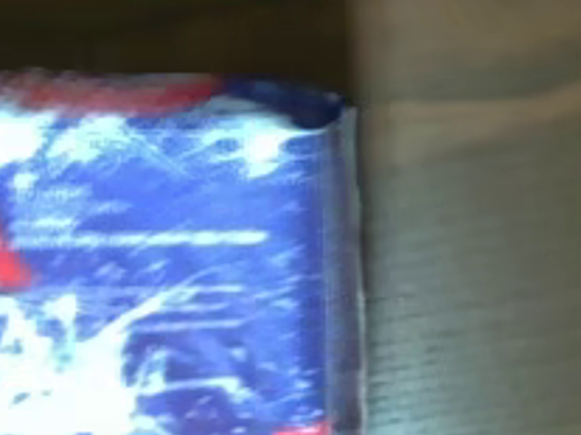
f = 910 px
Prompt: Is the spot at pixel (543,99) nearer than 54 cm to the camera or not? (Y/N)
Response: Y

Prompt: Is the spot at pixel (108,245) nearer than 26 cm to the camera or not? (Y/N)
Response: Y

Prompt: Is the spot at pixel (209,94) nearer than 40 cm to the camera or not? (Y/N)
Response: Y

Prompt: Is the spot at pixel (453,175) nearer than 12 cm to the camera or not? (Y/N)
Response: N

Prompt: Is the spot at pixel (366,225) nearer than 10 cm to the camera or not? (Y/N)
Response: N

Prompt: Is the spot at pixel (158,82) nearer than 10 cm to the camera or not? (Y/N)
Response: N

